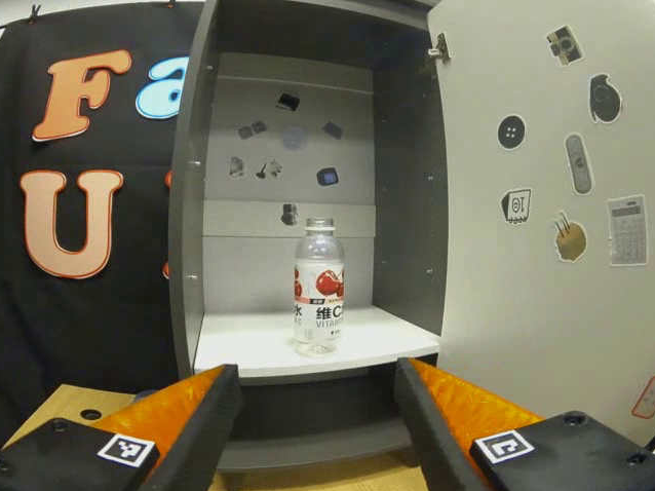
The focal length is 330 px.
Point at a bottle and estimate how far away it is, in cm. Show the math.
Pixel: (318, 256)
Opposite edges: (294, 287), (344, 287)
Size in the image = 344 − 294 = 50 px
Real size ≈ 6.2 cm
Distance = focal length × real size / size in the image = 330 × 6.2 / 50 = 40.9 cm
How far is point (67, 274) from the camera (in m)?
0.625
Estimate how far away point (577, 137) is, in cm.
21.8
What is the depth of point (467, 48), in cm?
35.9
